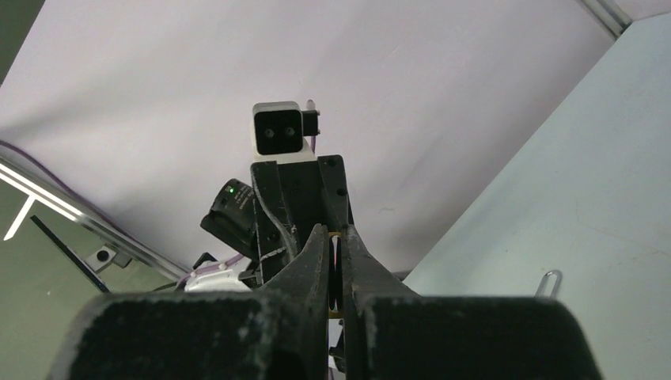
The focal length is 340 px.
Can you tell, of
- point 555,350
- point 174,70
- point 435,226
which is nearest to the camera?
point 555,350

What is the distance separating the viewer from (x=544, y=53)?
733 millimetres

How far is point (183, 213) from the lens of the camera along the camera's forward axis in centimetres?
78.7

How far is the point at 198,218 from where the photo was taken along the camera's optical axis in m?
0.791

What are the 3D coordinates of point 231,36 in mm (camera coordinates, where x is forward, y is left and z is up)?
(693, 219, 316)

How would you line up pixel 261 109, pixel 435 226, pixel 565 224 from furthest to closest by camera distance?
pixel 435 226 → pixel 565 224 → pixel 261 109

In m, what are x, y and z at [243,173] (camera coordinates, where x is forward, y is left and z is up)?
(0.768, 0.214, 0.040)

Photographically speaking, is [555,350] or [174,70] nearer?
[555,350]

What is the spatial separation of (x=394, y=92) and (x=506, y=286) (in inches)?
17.49

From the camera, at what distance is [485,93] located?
749 mm

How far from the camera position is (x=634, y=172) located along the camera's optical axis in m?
0.457

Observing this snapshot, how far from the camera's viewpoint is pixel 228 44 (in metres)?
0.696

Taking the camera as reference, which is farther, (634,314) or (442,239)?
(442,239)

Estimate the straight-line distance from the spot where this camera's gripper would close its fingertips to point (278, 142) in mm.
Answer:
173

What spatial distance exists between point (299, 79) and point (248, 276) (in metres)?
0.467

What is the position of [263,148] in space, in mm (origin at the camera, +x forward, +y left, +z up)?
(301, 67, 38)

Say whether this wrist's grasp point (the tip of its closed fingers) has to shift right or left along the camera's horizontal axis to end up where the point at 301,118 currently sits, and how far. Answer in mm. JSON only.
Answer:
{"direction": "left", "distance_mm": 32}

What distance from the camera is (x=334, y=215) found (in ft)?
0.794

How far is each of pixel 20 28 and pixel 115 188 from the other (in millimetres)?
352

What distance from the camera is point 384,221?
0.818m

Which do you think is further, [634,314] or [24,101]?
[24,101]

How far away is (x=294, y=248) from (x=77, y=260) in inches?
26.74

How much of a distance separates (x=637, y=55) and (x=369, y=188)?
549 mm

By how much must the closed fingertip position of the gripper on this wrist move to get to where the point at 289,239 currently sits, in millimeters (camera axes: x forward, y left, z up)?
(64, 30, -13)

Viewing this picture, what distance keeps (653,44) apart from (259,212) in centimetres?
73.2

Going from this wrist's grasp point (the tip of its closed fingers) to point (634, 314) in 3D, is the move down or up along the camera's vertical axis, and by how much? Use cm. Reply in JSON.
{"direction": "down", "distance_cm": 11.2}

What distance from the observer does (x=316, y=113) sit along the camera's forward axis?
303mm
